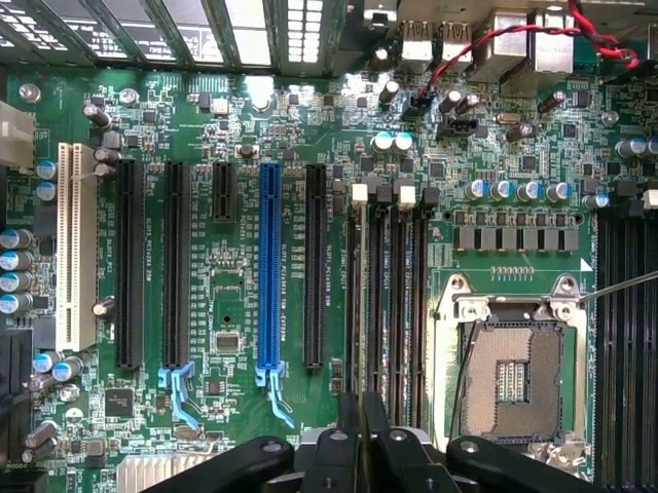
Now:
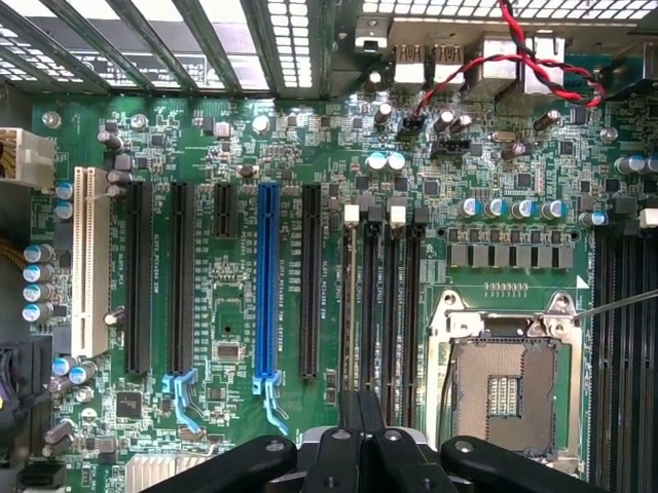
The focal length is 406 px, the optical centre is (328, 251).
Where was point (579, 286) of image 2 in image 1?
[583, 268]
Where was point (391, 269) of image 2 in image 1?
[398, 253]
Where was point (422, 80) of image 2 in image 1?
[430, 58]
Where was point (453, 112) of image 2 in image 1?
[460, 92]
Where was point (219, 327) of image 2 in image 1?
[218, 316]
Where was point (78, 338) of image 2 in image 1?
[64, 330]
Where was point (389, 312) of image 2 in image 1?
[397, 297]
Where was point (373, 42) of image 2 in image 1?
[383, 15]
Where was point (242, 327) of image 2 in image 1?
[242, 316]
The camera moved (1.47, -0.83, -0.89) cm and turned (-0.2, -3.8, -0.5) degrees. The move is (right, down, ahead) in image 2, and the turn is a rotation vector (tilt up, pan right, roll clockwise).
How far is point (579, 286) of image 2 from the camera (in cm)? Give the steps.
Match in image 1: (583, 268)
Lens distortion: small
With the camera's turn undone = (583, 268) rotated by (0.2, 3.8, 0.5) degrees = (622, 270)
Parallax in x = 622 − 579 = 43 px
Pixels from centre = 622 − 328 = 294 px
Depth = (focal length × move right − pixels from centre × move ahead) ÷ parallax = (406 × 1.47 − 294 × (-0.89)) ÷ 43 = (596.82 − (-261.66)) ÷ 43 = 858.48 ÷ 43 = 20.0 cm
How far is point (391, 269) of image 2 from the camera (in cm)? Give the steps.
Match in image 1: (398, 253)
Lens distortion: small
With the camera's turn undone = (398, 253) rotated by (0.2, 3.8, 0.5) degrees = (426, 252)
Parallax in x = 426 − 391 = 35 px
Pixels from centre = 426 − 328 = 98 px
Depth = (focal length × move right − pixels from centre × move ahead) ÷ parallax = (406 × 1.47 − 98 × (-0.89)) ÷ 35 = (596.82 − (-87.22)) ÷ 35 = 684.04 ÷ 35 = 19.5 cm
